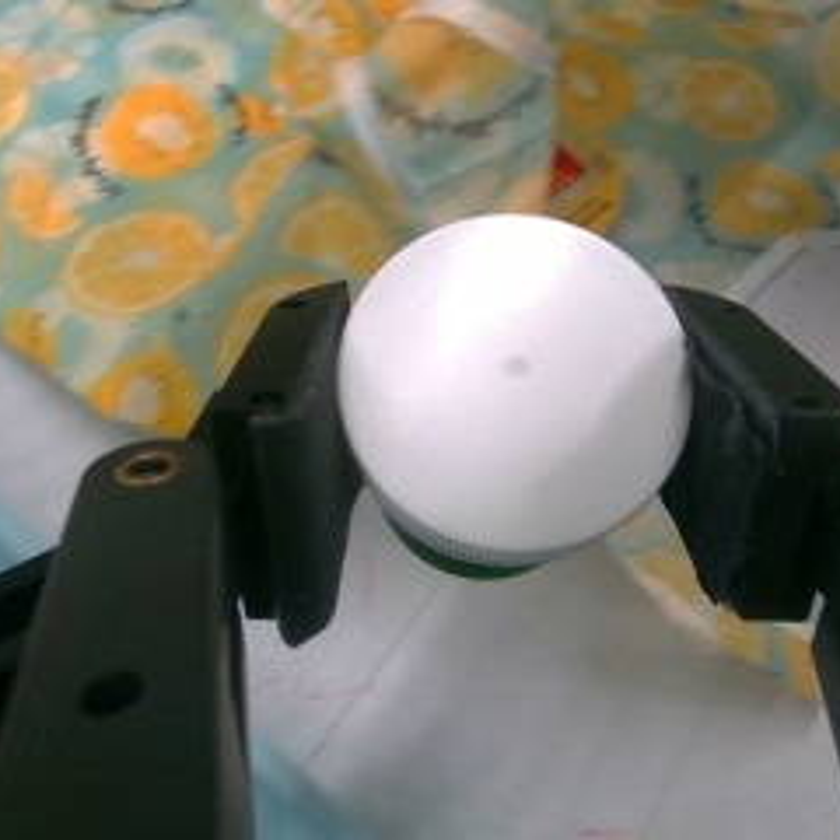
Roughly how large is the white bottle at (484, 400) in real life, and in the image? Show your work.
Actual span ≈ 3.9 cm
Edge pixels: (357, 464), (670, 307)
Span in the image = √((670 − 357)² + (464 − 307)²) = 350 px
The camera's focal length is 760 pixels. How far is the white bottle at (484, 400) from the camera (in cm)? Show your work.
Distance from the camera = focal length × actual span ÷ span in the image = 760 × 3.9 ÷ 350 = 8.5 cm
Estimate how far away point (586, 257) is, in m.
0.087
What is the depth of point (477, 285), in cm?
8.6
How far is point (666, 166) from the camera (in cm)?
31.9
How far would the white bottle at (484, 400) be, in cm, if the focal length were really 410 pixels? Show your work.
Distance from the camera = focal length × actual span ÷ span in the image = 410 × 3.9 ÷ 350 = 4.6 cm
